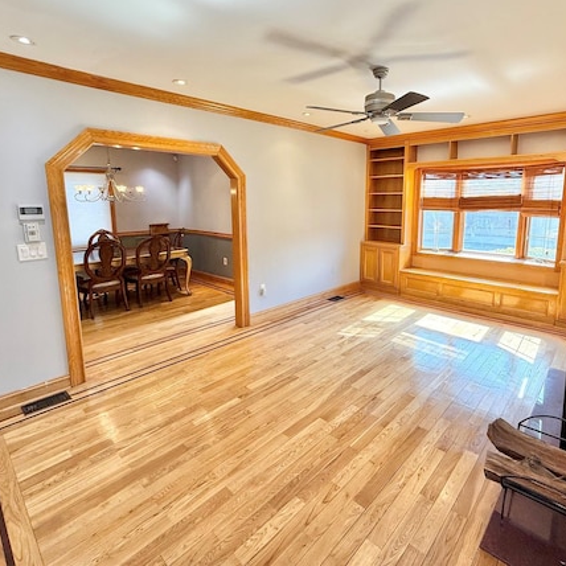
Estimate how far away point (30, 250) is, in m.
2.678
